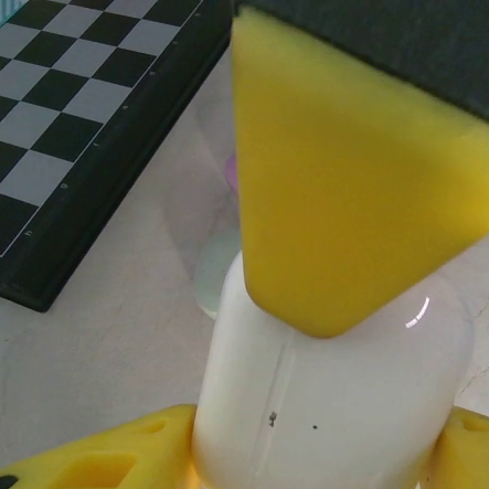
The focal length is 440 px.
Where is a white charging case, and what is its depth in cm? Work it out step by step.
Pixel: (330, 432)
Edges: (206, 370), (446, 420)
Span in pixels = sqrt((446 - 206)^2 + (420 - 370)^2) = 245 px
Physical span ≈ 4.3 cm
Distance = focal length * physical span / span in pixels = 440 * 4.3 / 245 = 7.7 cm
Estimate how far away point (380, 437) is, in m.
0.071
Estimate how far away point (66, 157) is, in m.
0.307
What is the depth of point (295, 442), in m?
0.073
